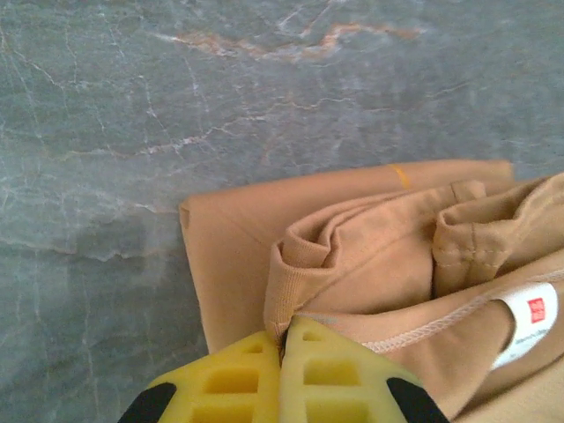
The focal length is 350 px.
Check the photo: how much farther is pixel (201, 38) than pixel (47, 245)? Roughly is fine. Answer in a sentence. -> It's 35 mm deeper.
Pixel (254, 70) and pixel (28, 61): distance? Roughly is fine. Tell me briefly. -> 96 mm or so.
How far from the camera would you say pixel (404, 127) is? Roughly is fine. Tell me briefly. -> 220 mm from the camera.
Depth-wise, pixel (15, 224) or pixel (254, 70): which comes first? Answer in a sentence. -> Pixel (15, 224) is closer.
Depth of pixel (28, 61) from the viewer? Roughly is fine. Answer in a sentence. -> The depth is 134 mm.
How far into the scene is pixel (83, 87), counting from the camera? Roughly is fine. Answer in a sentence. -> Its depth is about 142 mm.
